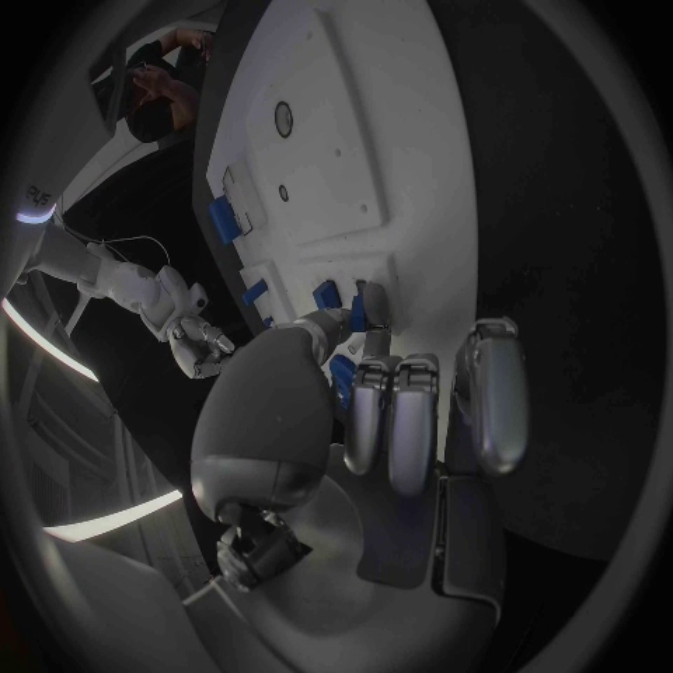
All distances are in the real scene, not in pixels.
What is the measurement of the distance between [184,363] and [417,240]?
1.295 ft

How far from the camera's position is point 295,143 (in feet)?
0.355

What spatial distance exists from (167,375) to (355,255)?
4.646 feet

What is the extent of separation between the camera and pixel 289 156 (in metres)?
0.118

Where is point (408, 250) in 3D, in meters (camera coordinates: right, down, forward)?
(0.043, -0.044, 0.110)

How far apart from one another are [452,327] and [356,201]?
0.089 m

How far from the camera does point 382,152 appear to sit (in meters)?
0.086

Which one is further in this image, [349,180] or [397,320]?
[397,320]

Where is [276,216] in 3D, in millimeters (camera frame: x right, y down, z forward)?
(-68, -107, 187)

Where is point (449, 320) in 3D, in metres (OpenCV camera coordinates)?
(0.072, -0.009, 0.113)

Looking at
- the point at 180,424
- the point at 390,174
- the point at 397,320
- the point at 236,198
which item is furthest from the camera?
the point at 180,424

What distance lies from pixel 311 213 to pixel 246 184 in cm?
11.1

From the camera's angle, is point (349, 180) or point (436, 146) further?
point (349, 180)

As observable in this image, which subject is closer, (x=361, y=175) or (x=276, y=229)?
(x=361, y=175)

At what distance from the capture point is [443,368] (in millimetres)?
135

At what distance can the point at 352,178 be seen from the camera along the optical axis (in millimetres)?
98

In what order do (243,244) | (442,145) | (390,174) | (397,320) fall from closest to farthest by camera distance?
(442,145), (390,174), (397,320), (243,244)

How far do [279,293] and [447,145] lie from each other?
24.2 centimetres

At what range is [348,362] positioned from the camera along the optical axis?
0.233 m

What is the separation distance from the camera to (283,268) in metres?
0.234

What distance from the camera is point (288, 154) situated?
0.387ft

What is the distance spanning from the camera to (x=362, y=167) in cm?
9.1
